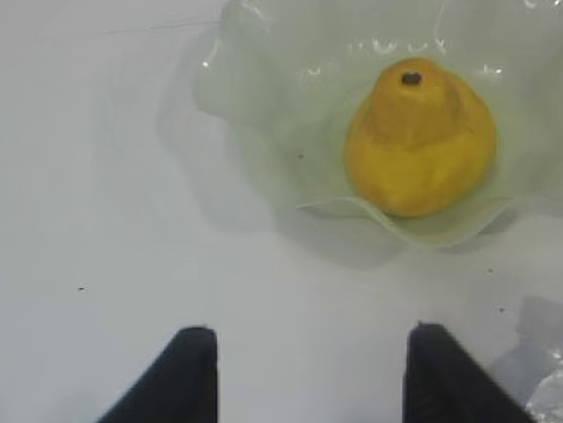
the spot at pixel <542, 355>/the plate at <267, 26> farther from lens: The plate at <267, 26>.
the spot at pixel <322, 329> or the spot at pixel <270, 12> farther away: The spot at pixel <270, 12>.
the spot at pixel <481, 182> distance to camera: 38.1 cm.
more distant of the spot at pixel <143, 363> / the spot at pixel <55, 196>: The spot at pixel <55, 196>.
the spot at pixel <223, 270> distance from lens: 36.5 cm.
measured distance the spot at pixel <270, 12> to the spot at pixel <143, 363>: 20.1 cm.
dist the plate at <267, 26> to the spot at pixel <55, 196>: 14.7 cm.
